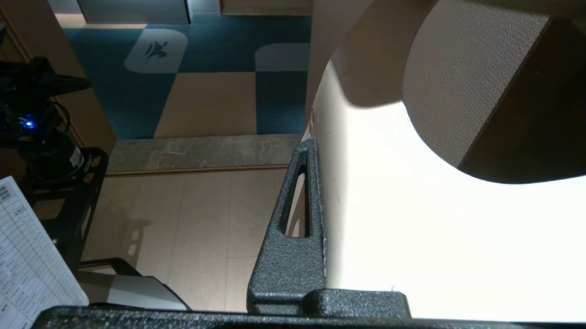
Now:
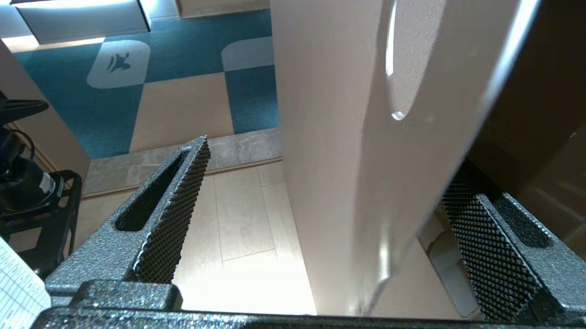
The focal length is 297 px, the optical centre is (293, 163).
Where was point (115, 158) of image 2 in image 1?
[139, 141]
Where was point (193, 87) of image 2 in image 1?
[224, 82]
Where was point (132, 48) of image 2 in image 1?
[171, 37]
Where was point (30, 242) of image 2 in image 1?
[53, 212]
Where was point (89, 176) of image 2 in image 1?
[112, 155]
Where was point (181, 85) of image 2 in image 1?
[212, 79]
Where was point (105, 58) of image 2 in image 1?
[144, 44]
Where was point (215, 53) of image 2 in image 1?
[249, 52]
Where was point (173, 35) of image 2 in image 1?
[211, 30]
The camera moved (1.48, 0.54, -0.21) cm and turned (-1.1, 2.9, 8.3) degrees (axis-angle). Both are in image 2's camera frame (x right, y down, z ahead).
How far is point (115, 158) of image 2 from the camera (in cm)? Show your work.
Match in image 1: (139, 141)
Lens distortion: small
Without the rotation = (139, 141) rotated by (1.1, -2.9, -8.3) degrees = (117, 159)
Parallax in x = 117 - 115 = 2 px, too small to triangulate
Estimated depth ~ 148.6 cm
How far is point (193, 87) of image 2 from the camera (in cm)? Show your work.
Match in image 1: (224, 82)
Lens distortion: small
Without the rotation = (224, 82) rotated by (1.1, -2.9, -8.3) degrees = (196, 87)
Parallax in x = 196 - 193 = 3 px, too small to triangulate
Estimated depth ~ 194.7 cm
